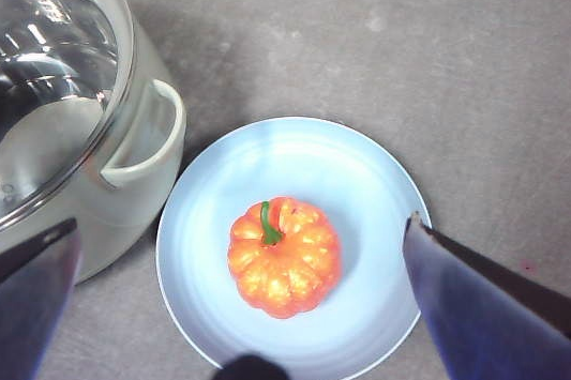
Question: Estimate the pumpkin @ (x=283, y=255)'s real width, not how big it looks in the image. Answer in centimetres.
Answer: 7.5

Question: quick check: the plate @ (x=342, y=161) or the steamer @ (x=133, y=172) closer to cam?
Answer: steamer

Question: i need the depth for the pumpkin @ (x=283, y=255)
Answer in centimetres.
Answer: 31.5

